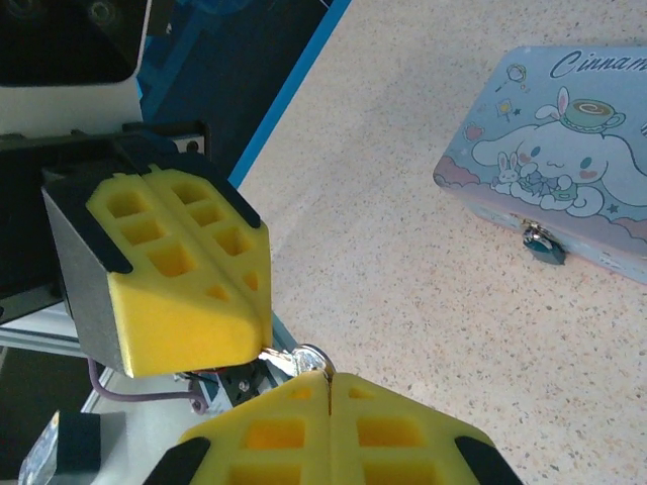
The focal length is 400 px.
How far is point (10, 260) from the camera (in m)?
0.121
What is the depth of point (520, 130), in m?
0.289
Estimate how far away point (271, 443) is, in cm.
7.3
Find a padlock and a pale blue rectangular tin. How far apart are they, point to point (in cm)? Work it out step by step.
Padlock: pixel (545, 248), depth ~ 29.2 cm
Pale blue rectangular tin: pixel (566, 172), depth ~ 25.6 cm
Gap across the image ~ 5.0 cm
Depth gap = 29.2 - 25.6 = 3.6 cm
Straight-line distance = sqrt(gap across the image**2 + depth gap**2) = sqrt(5.0**2 + 3.6**2) = 6.2 cm
